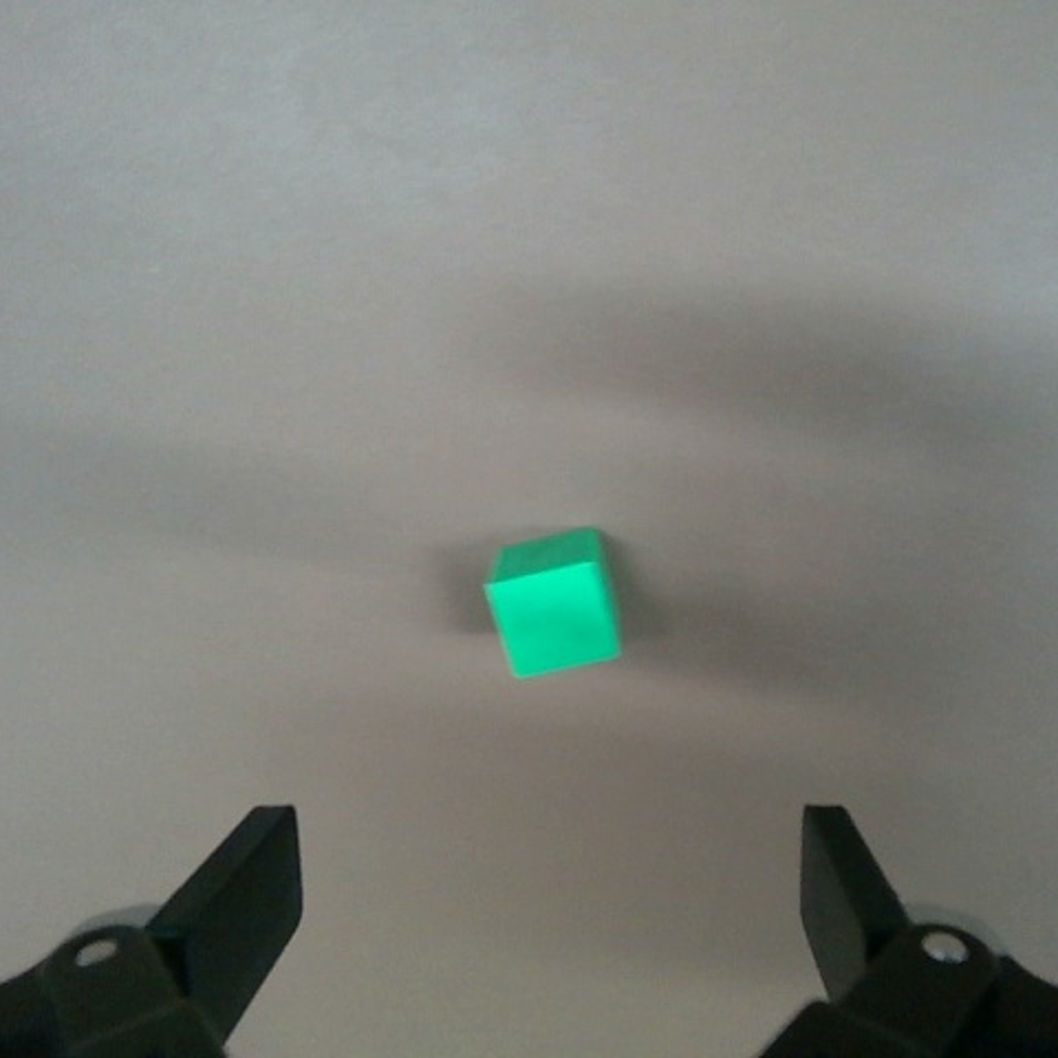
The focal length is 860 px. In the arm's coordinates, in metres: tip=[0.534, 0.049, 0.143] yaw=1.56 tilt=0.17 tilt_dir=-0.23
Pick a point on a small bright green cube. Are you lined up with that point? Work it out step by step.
Small bright green cube: at (547, 589)
Where the gripper would land: (584, 659)
Gap right in the picture ≈ -0.010 m
Gap up in the picture ≈ 0.023 m
Picture right, in the arm's axes = (cos(yaw), sin(yaw)) = (cos(1.56), sin(1.56)) = (0.011, 1.000)
Picture up, in the arm's axes = (-sin(yaw), cos(yaw)) = (-1.000, 0.011)
Move = gap right × picture right + gap up × picture up = -0.010 × (0.011, 1.000) + 0.023 × (-1.000, 0.011) = (-0.023, -0.010) m
New position = tip + move = (0.534, 0.049) + (-0.023, -0.010) = (0.511, 0.039) m
Distance to move = √((-0.023)² + (-0.010)²) = 0.025 m
Lined up (within 0.02 m)? 0.025 ≥ 0.02, so no
